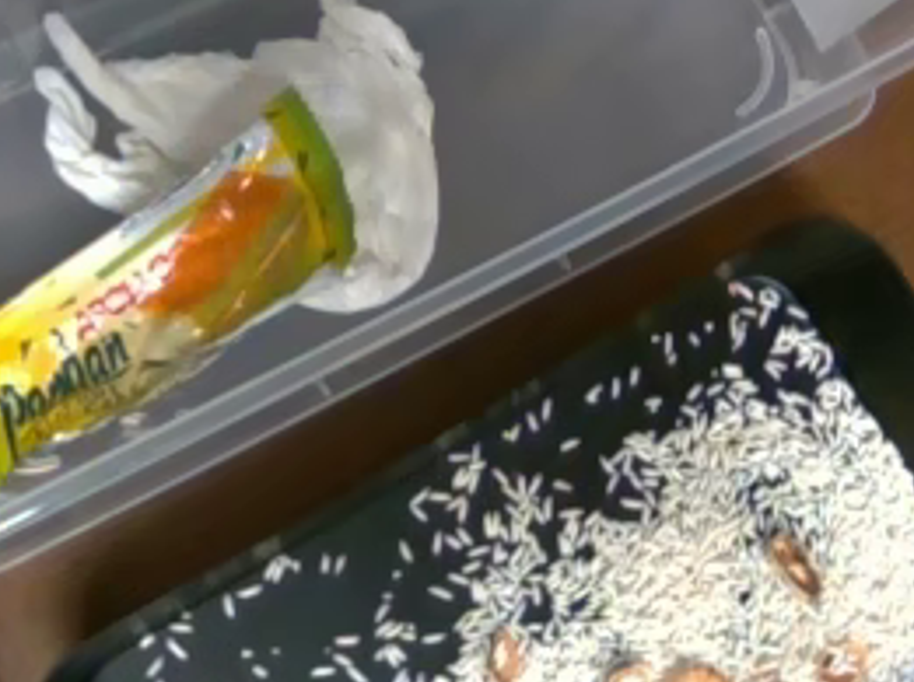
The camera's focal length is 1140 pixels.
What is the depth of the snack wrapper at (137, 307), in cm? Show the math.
Real size ≈ 4.3 cm
Opposite edges: (92, 242), (184, 373)
Size in pixels = √((184 − 92)² + (373 − 242)²) = 160 px
Distance from the camera = focal length × real size ÷ size in pixels = 1140 × 4.3 ÷ 160 = 30.6 cm
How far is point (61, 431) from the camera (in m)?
0.312
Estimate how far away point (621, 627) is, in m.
0.334
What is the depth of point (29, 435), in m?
0.311
